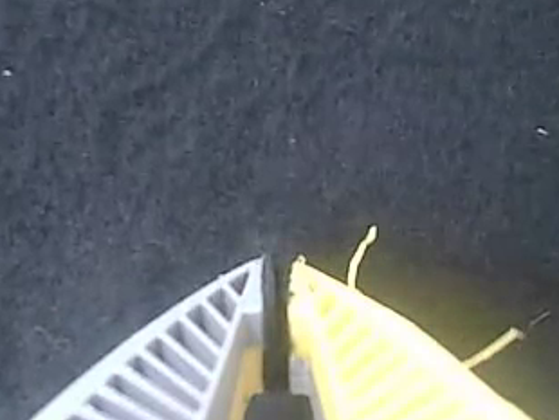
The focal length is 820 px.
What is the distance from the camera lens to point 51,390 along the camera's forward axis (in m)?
0.14

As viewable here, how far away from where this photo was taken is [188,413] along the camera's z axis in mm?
99

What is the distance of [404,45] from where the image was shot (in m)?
0.14

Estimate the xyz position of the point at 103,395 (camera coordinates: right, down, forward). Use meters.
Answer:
(-0.021, 0.022, 0.101)

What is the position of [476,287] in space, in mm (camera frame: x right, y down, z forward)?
(33, 13, 136)

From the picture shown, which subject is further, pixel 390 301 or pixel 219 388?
pixel 390 301

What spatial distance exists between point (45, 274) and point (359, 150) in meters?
0.06

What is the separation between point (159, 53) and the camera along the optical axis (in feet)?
0.47

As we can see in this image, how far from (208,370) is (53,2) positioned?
7.5 centimetres

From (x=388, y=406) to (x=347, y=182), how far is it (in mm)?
49

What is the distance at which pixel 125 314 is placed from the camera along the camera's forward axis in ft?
0.46

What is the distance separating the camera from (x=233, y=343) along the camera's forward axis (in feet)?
0.36

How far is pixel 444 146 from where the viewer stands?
13.8 centimetres

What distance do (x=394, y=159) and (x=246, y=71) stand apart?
30 mm

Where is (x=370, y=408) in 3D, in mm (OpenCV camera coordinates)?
(11, 24, 99)

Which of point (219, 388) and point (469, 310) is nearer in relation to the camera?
point (219, 388)

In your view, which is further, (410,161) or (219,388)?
(410,161)

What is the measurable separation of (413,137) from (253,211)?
0.099ft

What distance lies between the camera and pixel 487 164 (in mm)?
137

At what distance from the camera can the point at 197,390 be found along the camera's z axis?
0.10 meters
